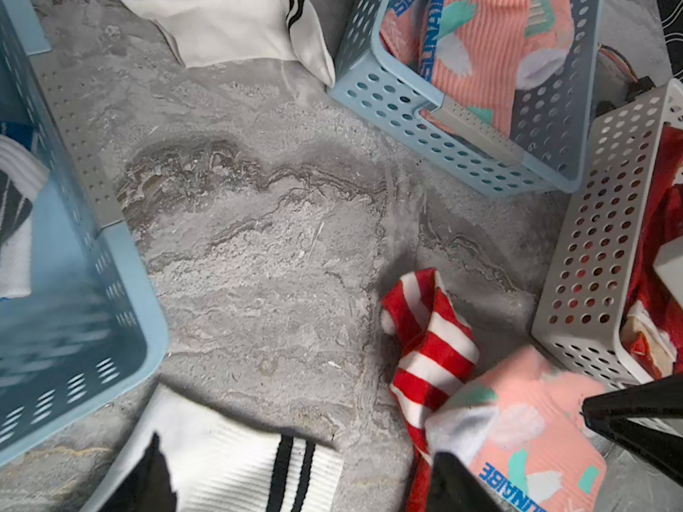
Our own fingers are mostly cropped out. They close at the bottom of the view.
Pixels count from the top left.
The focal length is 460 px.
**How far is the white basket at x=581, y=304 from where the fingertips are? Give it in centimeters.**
Distance is 38.3 centimeters.

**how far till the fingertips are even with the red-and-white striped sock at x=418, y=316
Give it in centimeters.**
Approx. 22.2 centimeters.

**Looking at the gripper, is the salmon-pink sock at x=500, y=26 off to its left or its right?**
Pretty sure it's right.

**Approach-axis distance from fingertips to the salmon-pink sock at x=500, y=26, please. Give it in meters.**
About 0.342 meters along the axis.

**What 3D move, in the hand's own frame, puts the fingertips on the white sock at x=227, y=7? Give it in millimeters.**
Move the gripper 55 millimeters left, 69 millimeters up and 306 millimeters forward.

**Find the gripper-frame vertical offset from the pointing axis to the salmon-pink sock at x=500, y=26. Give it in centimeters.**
Move 5.3 centimeters up.

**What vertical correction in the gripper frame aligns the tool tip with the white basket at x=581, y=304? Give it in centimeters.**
It's 14.8 centimeters down.

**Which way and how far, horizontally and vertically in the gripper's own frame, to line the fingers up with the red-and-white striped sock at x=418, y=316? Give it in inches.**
Move 3.5 inches right and 5.1 inches down.

